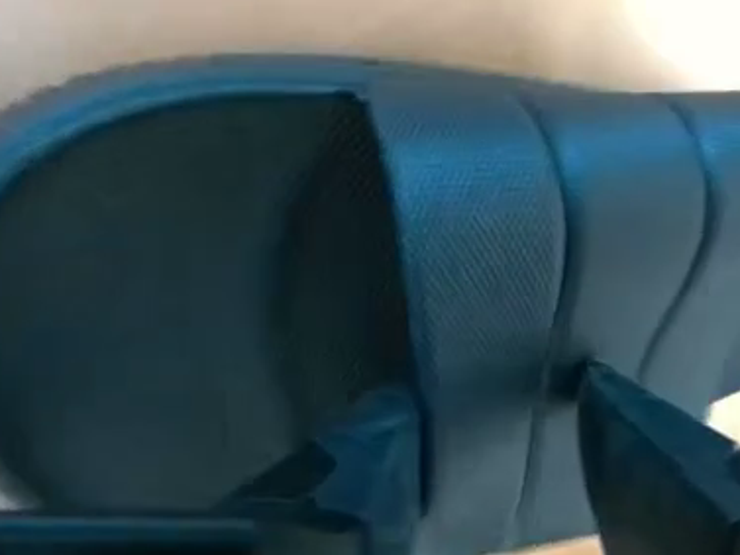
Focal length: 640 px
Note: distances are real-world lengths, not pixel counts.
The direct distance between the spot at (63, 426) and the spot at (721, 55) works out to 0.174m.
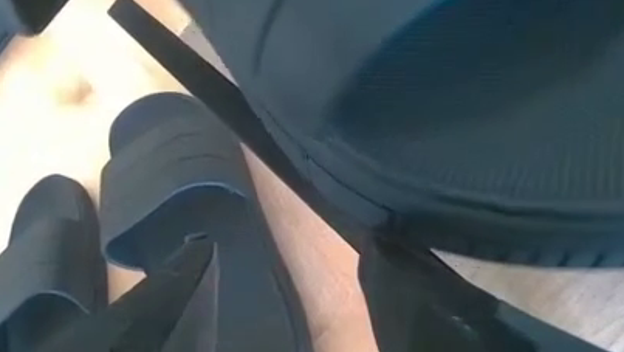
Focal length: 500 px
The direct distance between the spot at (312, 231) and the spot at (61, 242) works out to 0.202m.
